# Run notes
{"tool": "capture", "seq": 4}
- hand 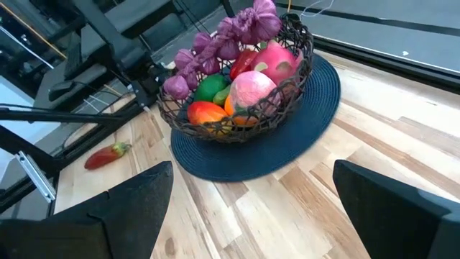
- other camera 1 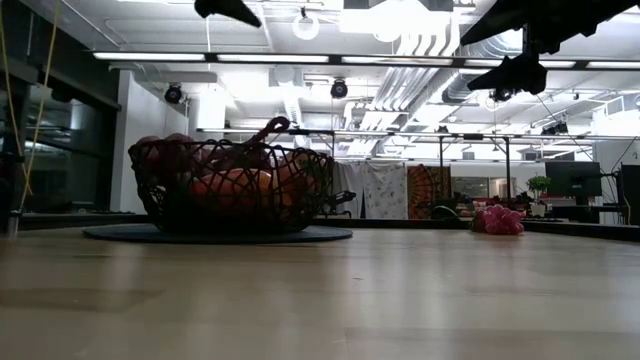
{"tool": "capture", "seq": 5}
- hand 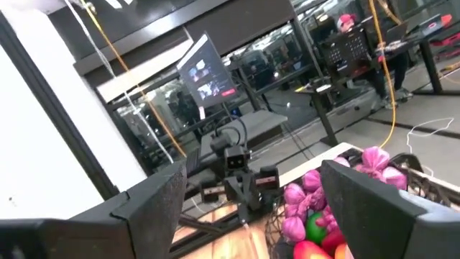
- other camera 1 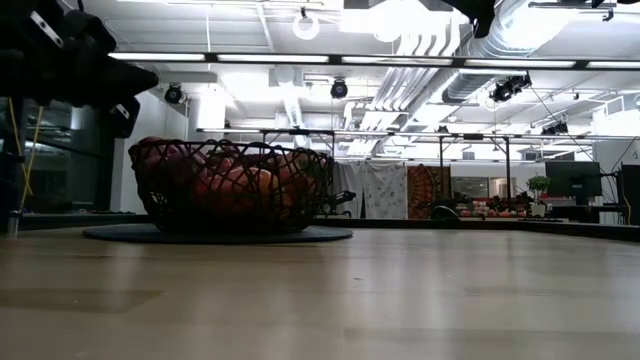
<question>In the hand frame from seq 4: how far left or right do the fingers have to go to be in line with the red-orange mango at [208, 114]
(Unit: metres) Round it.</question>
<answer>About 0.06 metres to the left, I think.</answer>
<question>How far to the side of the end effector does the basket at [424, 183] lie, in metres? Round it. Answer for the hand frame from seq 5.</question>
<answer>About 0.32 metres to the right.</answer>
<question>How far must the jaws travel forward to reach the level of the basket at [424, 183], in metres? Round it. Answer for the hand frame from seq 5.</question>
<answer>About 0.25 metres, forward only.</answer>
